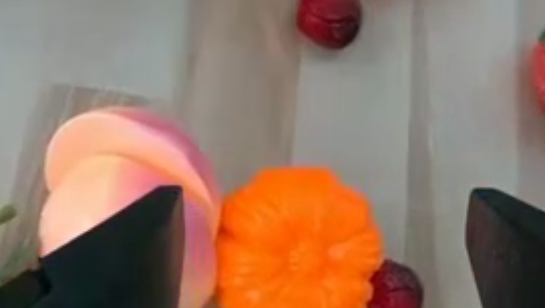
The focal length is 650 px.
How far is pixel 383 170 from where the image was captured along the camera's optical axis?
23.3cm

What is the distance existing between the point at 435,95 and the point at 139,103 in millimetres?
109

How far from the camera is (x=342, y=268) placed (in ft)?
0.607

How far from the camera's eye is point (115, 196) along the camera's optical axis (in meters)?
0.170

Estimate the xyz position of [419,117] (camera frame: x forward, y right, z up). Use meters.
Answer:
(0.241, 0.054, 0.014)

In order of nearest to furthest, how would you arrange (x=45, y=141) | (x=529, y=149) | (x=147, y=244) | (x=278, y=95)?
(x=147, y=244) → (x=45, y=141) → (x=278, y=95) → (x=529, y=149)

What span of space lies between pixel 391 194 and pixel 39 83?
0.125m

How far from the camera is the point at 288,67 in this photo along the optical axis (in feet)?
0.755

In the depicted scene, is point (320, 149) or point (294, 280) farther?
point (320, 149)

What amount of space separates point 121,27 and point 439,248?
13.4 cm

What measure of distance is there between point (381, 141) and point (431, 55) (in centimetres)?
4.1

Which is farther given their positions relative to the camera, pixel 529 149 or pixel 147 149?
pixel 529 149

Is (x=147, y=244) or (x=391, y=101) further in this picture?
(x=391, y=101)

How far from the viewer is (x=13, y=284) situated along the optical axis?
0.072 metres

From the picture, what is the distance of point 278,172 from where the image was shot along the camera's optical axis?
19.1cm

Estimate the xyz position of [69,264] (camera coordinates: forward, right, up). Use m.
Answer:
(0.077, -0.024, -0.013)

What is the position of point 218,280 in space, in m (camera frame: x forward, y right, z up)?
(0.183, -0.015, -0.035)

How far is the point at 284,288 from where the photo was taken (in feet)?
0.593

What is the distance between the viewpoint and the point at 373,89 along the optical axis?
9.35 inches

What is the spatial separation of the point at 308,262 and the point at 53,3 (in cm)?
11.9

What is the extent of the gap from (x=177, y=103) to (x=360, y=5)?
8.0cm

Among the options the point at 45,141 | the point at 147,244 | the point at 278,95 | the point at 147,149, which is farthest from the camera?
the point at 278,95

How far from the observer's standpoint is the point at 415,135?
0.239 m
